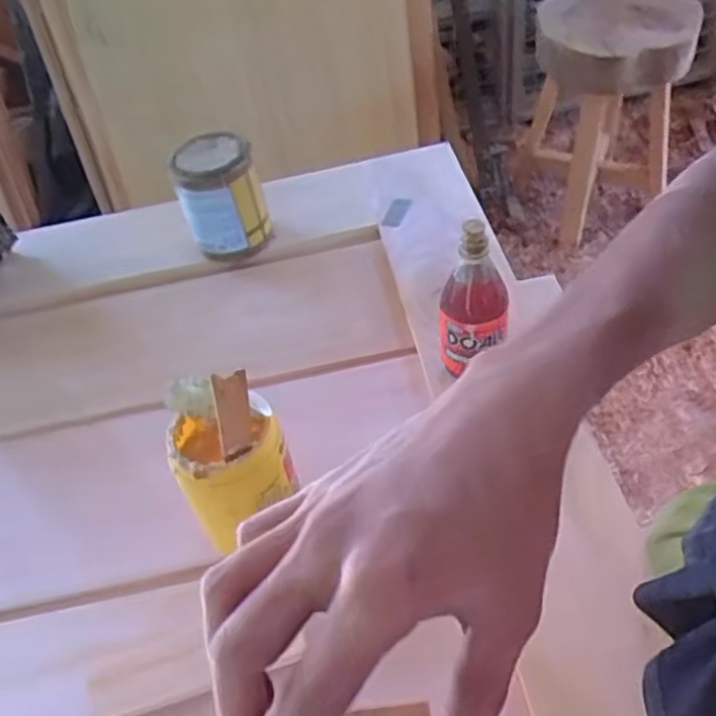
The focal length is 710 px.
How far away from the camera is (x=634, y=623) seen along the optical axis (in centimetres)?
55.8

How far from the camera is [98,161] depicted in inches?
86.67

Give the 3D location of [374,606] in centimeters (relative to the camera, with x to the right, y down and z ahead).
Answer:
(0.5, 7.8, 22.5)

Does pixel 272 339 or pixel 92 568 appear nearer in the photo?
pixel 92 568

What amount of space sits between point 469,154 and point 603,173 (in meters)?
0.549

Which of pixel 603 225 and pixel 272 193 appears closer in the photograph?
pixel 272 193

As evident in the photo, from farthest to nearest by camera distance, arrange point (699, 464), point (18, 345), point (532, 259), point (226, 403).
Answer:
point (532, 259), point (699, 464), point (18, 345), point (226, 403)

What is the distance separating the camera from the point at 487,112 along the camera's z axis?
2492 mm

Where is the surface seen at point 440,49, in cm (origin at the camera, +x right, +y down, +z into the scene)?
(29.7, -111.4, 256.7)

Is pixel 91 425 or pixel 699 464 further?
pixel 699 464

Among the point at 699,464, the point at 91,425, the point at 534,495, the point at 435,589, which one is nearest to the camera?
the point at 435,589

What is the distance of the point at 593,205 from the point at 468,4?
29.15 inches

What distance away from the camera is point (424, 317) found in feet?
2.699

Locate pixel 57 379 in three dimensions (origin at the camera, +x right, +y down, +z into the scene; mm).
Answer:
(-364, 26, 862)

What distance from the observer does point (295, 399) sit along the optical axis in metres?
0.786

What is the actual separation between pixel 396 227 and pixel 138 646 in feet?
1.965

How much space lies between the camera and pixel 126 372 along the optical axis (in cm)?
84.3

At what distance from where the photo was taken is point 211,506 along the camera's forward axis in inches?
22.28

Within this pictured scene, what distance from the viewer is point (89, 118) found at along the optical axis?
211.8 centimetres

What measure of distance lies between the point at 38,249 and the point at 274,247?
0.358m

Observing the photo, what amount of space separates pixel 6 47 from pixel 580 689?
8.529ft

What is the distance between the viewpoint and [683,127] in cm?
257.6

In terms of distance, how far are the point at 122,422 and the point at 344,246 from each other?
1.244 ft
